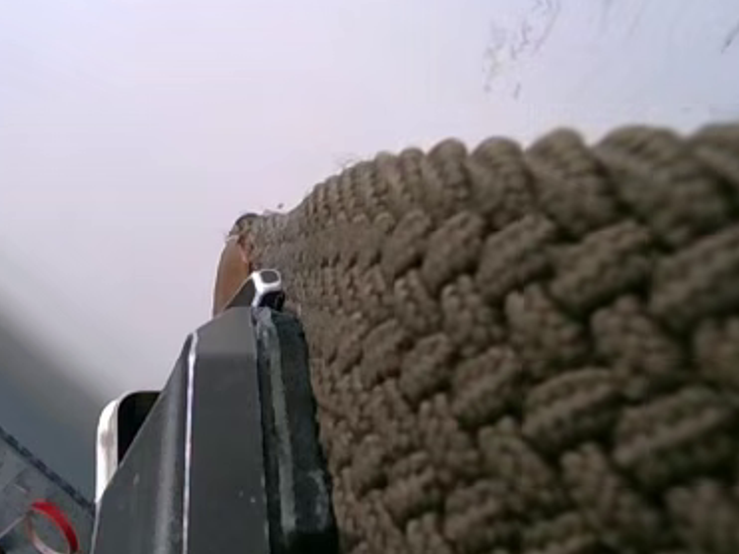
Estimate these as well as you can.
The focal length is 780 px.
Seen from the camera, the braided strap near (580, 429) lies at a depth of 2.3in.
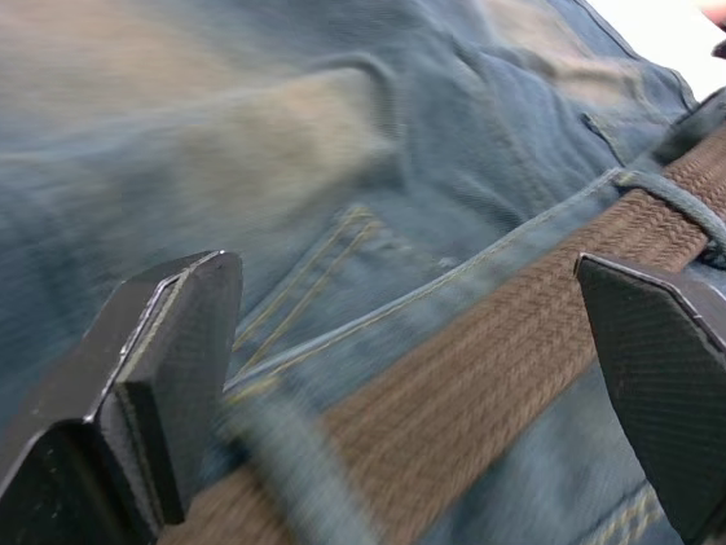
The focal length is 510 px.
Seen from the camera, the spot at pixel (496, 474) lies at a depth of 4.7in.
